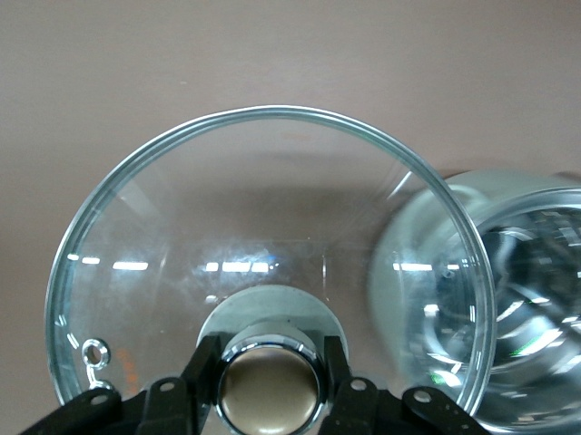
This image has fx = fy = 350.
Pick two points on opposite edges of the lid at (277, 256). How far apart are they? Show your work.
Actual size ≈ 22.5 cm
Edges: (58, 251), (487, 261)
Size in pixels = √((487 - 58)² + (261 - 251)²) = 429 px
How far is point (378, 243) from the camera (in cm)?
32.4
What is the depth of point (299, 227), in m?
0.361
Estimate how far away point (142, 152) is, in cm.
18.0
